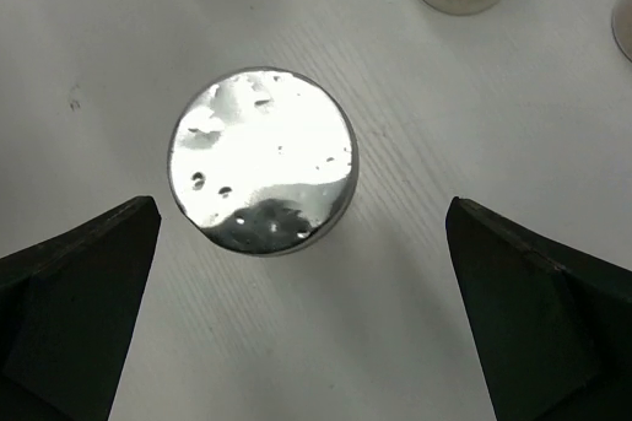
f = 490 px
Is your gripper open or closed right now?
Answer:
My gripper is open.
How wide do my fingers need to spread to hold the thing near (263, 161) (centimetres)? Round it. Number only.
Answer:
6
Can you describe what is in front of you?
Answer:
I'm looking down at a pale surface with faint grain-like lines. A round object with a shiny, dented silver top stands on it, and parts of two other objects show at the top right. My dark gripper fingers are visible on the left and right.
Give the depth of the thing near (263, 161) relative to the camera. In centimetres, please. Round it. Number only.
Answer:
14
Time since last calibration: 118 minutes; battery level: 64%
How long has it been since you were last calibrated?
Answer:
It has been 118 minutes since my last calibration.
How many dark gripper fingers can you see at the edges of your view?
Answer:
I can see two dark gripper fingers.
